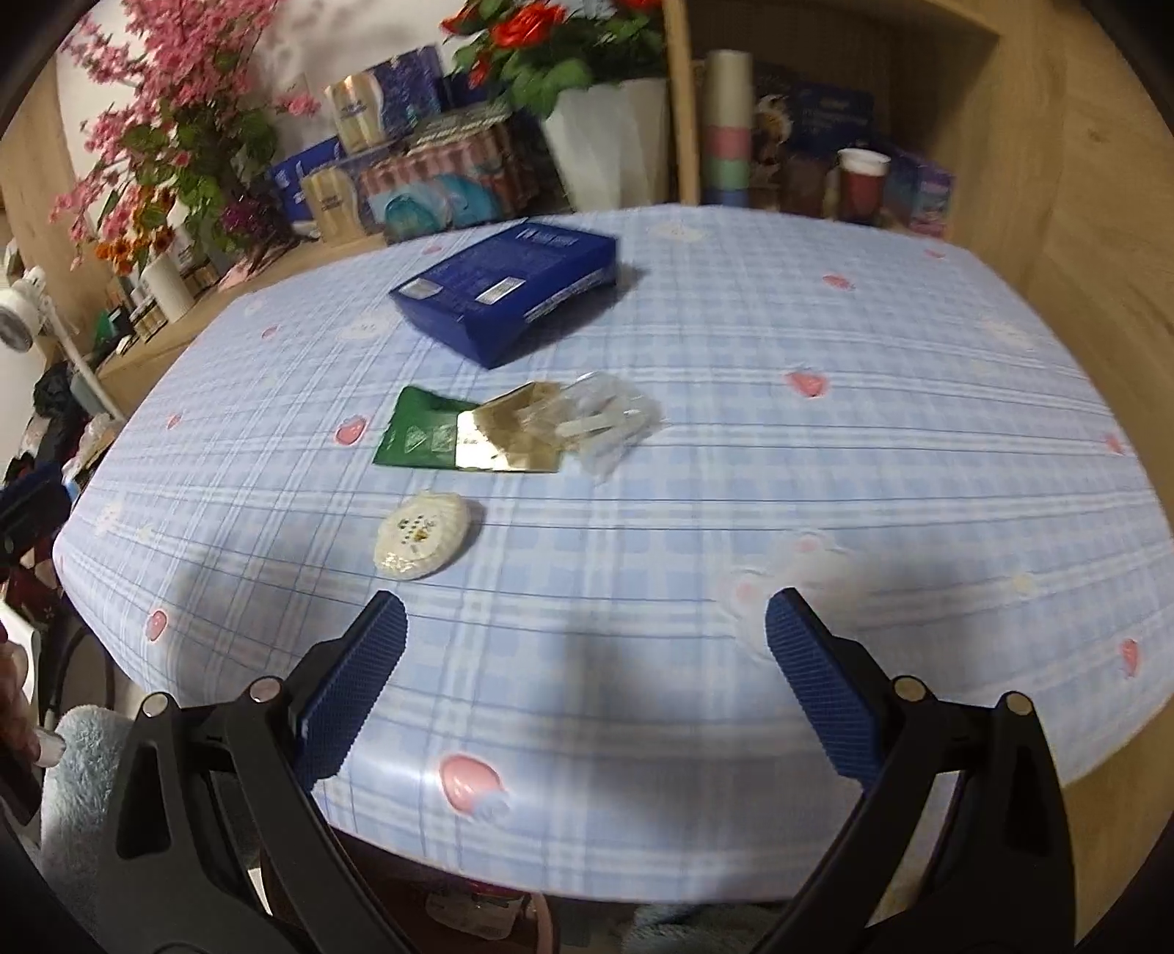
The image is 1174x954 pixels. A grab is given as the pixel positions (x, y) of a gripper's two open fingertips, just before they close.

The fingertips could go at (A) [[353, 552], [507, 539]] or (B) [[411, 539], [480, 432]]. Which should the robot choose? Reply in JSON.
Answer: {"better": "A", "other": "finger_hits_object"}

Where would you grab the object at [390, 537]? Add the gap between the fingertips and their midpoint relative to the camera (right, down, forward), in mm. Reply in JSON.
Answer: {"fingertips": [[367, 586], [484, 494]], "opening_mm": 75, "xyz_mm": [-79, 34, 209]}

